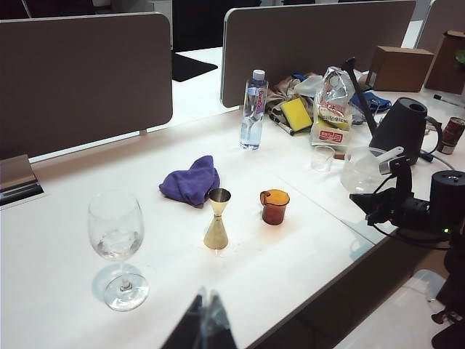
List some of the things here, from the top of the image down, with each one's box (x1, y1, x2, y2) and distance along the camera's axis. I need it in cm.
brown cardboard box: [425, 31, 465, 94]; 152.3 cm
brown cardboard box: [366, 46, 434, 92]; 146.3 cm
clear plastic bag: [311, 67, 355, 146]; 107.0 cm
clear plastic water bottle: [240, 70, 268, 150]; 90.3 cm
black kettle: [369, 97, 442, 165]; 95.8 cm
yellow sponge: [280, 98, 312, 132]; 111.7 cm
dark red can: [437, 117, 465, 154]; 103.6 cm
small clear glass: [311, 145, 335, 172]; 95.4 cm
clear plastic container: [341, 147, 395, 193]; 84.2 cm
purple cloth: [159, 156, 220, 206]; 78.6 cm
gold metal jigger: [203, 188, 231, 249]; 67.2 cm
amber glass cup: [260, 189, 290, 225]; 74.5 cm
clear wine glass: [88, 190, 149, 311]; 45.4 cm

